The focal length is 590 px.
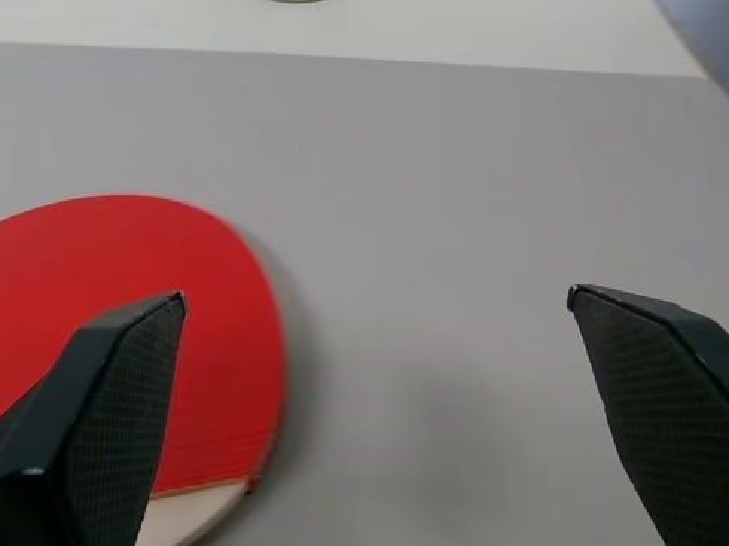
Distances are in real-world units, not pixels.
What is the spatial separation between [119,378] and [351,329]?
178mm

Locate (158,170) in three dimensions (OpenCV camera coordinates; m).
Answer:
(-0.119, -0.059, 0.330)

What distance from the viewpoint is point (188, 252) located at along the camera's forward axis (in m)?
0.26

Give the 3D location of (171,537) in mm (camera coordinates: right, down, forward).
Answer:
(-57, 79, 171)

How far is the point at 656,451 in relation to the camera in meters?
0.08

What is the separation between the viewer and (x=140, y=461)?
79 millimetres

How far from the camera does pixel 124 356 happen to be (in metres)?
0.07

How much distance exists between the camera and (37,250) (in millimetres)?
258

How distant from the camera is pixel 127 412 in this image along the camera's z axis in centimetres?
7.4

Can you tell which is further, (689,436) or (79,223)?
(79,223)

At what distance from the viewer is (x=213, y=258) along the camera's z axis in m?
0.25

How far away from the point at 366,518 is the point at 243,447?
0.04 meters

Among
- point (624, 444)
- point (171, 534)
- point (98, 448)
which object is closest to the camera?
point (98, 448)

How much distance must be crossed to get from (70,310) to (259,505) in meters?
0.12

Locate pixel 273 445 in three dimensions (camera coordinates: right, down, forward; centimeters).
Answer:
(-3.2, 6.1, 20.6)

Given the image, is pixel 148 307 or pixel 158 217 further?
pixel 158 217

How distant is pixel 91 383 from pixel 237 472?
0.12m

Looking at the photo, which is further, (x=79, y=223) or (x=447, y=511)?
(x=79, y=223)

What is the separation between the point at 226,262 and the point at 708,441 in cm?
20.5

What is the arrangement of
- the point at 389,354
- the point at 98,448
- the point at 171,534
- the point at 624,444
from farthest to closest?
the point at 389,354, the point at 171,534, the point at 624,444, the point at 98,448

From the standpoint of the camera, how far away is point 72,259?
25.5 cm

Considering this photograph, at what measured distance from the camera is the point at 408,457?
20.5 centimetres
